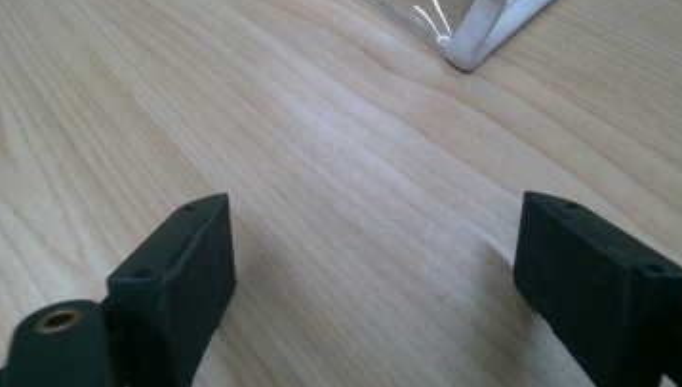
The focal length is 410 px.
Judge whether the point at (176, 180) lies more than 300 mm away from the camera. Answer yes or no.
No.

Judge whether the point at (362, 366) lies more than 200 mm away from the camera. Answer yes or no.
No.

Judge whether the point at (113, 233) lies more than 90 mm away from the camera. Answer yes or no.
Yes.

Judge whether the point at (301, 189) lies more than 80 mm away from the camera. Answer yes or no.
Yes.

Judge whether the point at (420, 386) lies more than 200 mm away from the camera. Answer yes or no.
No.

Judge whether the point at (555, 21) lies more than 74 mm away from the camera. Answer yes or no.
Yes.

